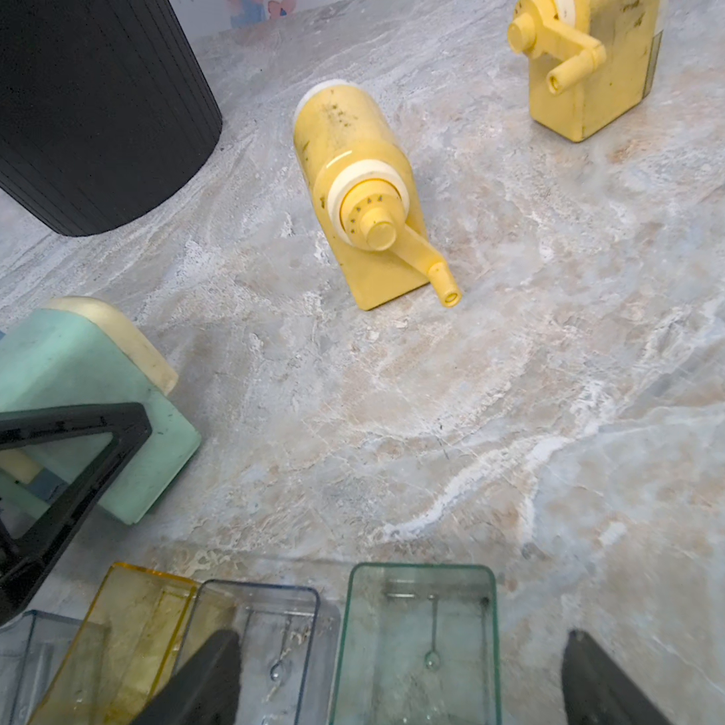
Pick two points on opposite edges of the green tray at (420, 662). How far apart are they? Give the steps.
Actual size ≈ 6.1 cm
Edges: (335, 680), (499, 680)
Apparent size = 499 − 335 = 164 px
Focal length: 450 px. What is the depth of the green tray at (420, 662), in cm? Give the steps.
Distance from the camera = focal length × actual size ÷ apparent size = 450 × 6.1 ÷ 164 = 16.7 cm
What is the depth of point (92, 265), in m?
0.354
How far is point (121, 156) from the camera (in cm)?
33.2
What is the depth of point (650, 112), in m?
0.276
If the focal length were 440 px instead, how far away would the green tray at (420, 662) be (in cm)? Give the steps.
Distance from the camera = focal length × actual size ÷ apparent size = 440 × 6.1 ÷ 164 = 16.4 cm
